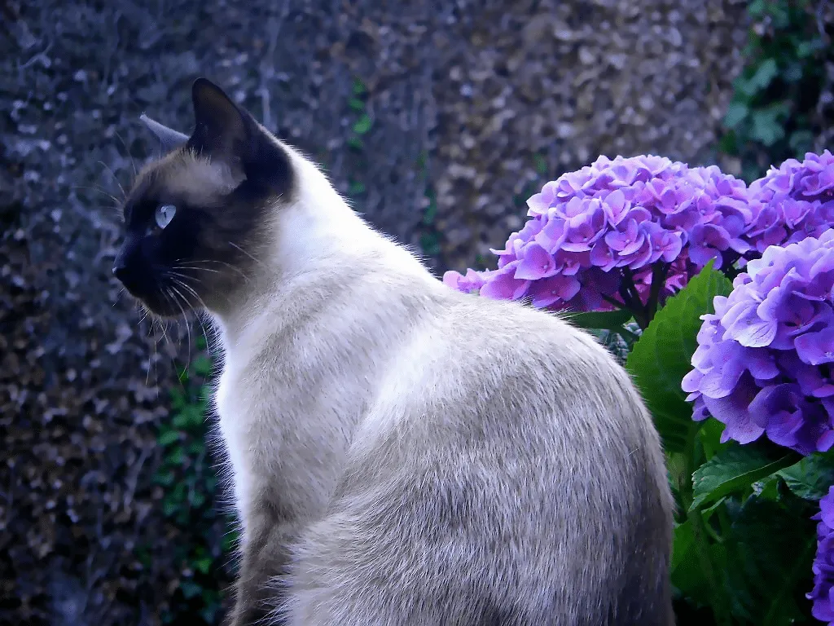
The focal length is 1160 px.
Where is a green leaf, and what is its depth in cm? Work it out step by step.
Pixel: (673, 354)
Opposite edges: (665, 448), (710, 262)
Size in the image = √((710 − 665)² + (448 − 262)²) = 191 px
True size ≈ 10.0 cm
Distance from the camera = focal length × true size ÷ size in the image = 1160 × 10.0 ÷ 191 = 60.7 cm
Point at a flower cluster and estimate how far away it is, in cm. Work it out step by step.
Pixel: (619, 235)
Opposite edges: (446, 283), (746, 198)
Size in the image = √((746 − 446)² + (283 − 198)²) = 312 px
True size ≈ 17.4 cm
Distance from the camera = focal length × true size ÷ size in the image = 1160 × 17.4 ÷ 312 = 64.7 cm
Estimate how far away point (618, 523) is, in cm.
51.9
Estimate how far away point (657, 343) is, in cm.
60.1
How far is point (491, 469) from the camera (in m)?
0.528
